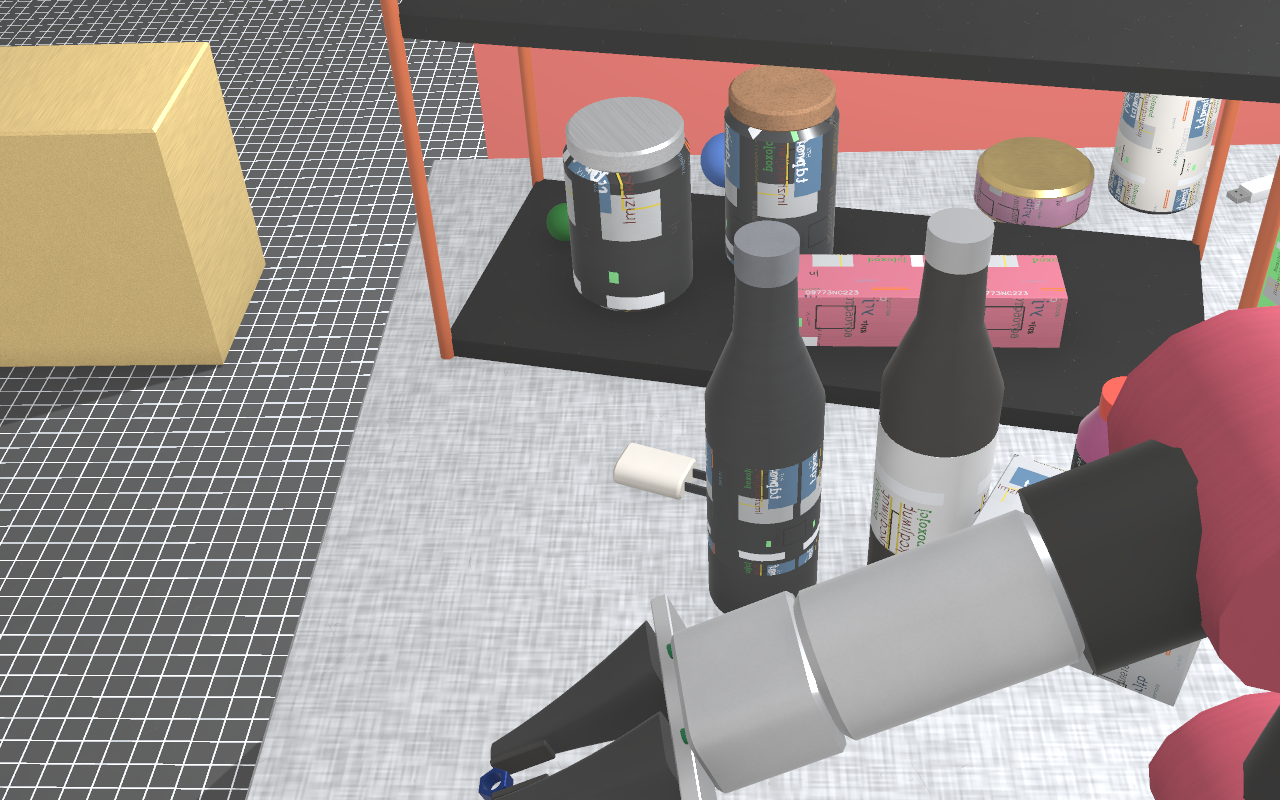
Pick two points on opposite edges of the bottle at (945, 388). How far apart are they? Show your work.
Real size ≈ 5.8 cm
Edges: (882, 383), (1003, 393)
Apparent size = √((1003 − 882)² + (393 − 383)²) = 121 px
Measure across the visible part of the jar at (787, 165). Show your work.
Real size ≈ 7.3 cm
Edges: (725, 165), (836, 165)
Apparent size = 836 − 725 = 111 px
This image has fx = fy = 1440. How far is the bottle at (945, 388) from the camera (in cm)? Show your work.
Depth = focal length × real size / apparent size = 1440 × 5.8 / 121 = 69.0 cm
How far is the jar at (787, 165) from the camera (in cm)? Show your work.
Depth = focal length × real size / apparent size = 1440 × 7.3 / 111 = 94.7 cm
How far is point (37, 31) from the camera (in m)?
2.985
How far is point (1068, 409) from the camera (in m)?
0.885
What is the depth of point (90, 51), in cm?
201.9
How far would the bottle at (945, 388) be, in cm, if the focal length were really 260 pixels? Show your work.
Depth = focal length × real size / apparent size = 260 × 5.8 / 121 = 12.5 cm
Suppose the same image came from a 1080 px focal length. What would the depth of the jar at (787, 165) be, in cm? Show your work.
Depth = focal length × real size / apparent size = 1080 × 7.3 / 111 = 71.0 cm
